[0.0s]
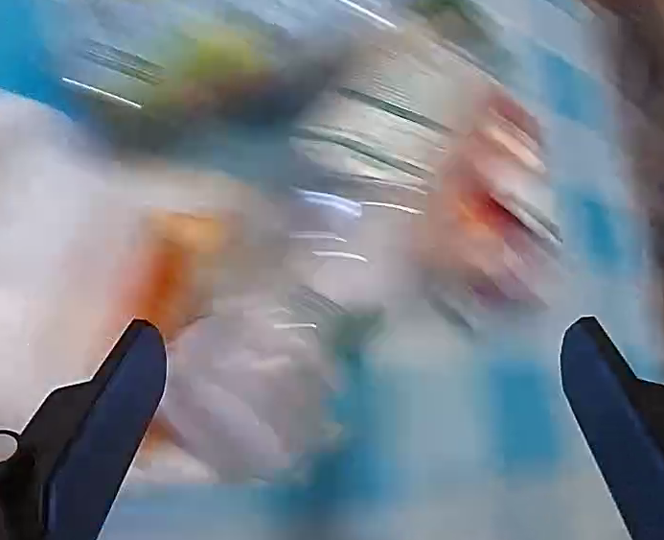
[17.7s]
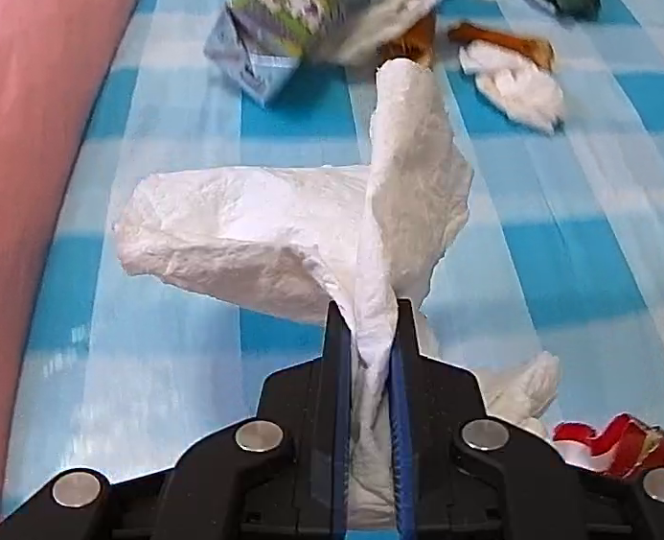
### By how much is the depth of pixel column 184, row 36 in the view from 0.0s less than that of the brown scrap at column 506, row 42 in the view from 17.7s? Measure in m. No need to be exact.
0.16 m

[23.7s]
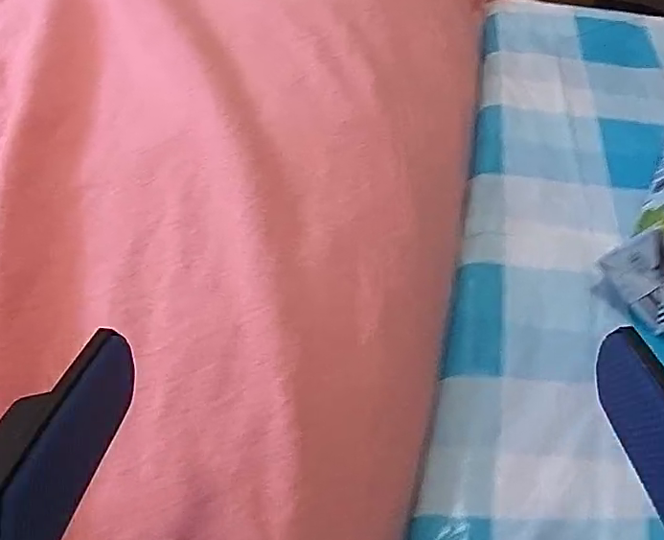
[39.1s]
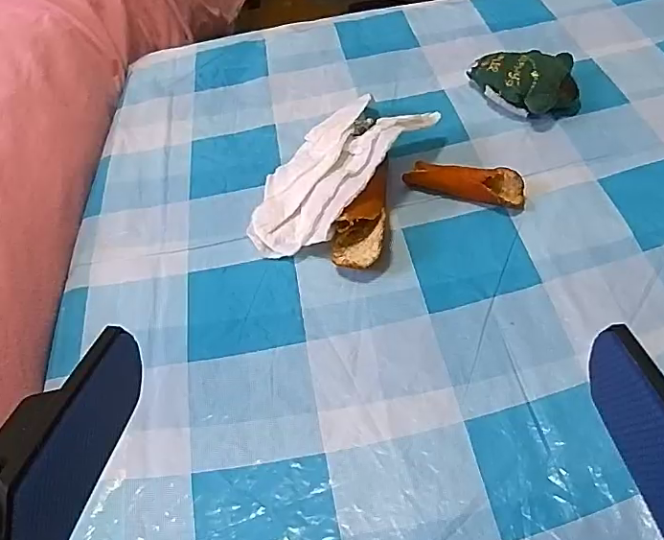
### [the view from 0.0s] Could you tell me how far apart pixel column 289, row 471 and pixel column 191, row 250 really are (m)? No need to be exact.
0.08 m

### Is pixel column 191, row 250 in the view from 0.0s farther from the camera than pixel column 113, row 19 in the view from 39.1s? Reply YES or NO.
NO

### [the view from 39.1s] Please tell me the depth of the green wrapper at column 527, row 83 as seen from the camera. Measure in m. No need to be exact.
0.33 m

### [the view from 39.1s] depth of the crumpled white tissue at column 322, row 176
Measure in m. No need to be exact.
0.31 m

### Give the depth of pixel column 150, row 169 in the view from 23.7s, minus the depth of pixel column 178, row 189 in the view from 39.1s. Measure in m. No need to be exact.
-0.11 m

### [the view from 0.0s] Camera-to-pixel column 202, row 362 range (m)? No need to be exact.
0.18 m

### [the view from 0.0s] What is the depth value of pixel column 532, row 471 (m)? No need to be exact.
0.25 m

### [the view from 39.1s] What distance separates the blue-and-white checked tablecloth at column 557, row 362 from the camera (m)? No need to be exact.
0.24 m

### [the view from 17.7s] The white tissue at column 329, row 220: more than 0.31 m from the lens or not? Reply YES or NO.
NO

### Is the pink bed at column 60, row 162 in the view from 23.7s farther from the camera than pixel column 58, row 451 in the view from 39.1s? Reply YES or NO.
YES

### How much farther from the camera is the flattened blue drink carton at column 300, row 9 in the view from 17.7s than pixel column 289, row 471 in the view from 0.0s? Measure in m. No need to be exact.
0.08 m

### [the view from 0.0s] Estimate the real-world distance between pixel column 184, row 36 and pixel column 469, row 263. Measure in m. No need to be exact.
0.14 m

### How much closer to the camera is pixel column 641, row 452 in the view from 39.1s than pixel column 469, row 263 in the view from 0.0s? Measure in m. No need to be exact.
0.15 m

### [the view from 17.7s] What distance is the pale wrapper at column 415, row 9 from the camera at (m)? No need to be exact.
0.31 m

